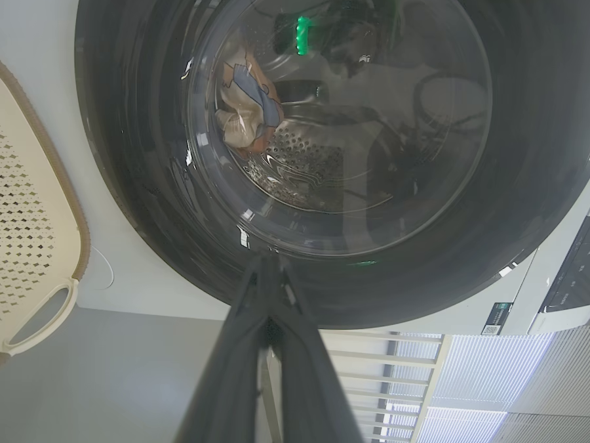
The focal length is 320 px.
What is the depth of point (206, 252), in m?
0.355
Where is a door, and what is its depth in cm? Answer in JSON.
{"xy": [546, 176], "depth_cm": 25.1}
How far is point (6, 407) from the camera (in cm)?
40.4
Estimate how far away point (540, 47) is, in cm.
23.1
